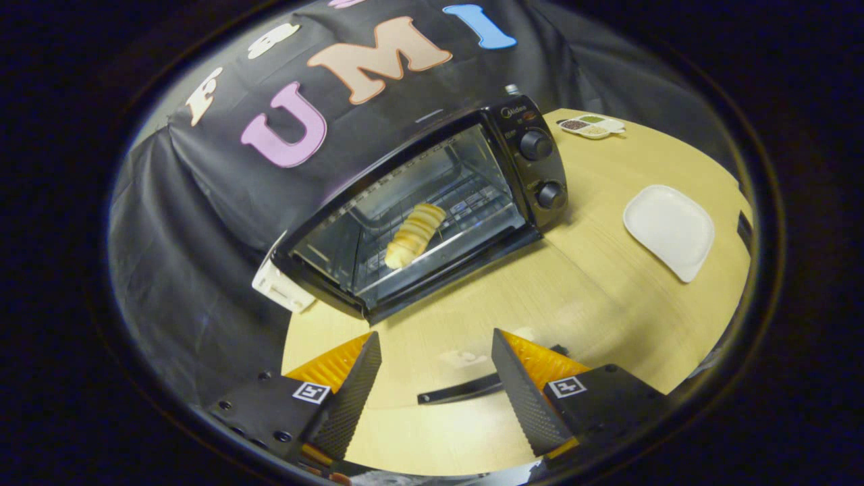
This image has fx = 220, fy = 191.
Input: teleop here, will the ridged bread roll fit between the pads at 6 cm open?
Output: Yep.
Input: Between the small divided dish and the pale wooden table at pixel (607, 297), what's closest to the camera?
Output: pale wooden table
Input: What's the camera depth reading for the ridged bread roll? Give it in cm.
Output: 25
